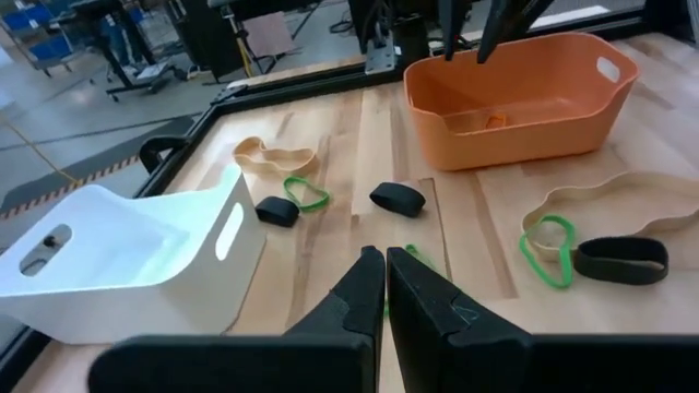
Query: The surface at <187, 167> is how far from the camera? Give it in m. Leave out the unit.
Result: 0.520
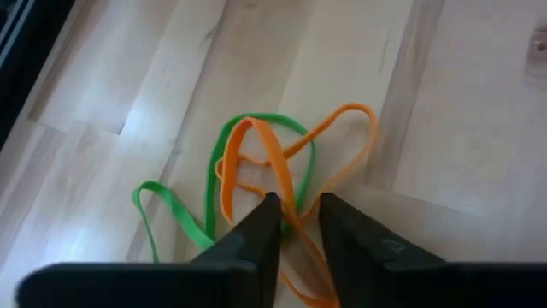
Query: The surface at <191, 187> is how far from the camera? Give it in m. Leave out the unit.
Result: 0.129
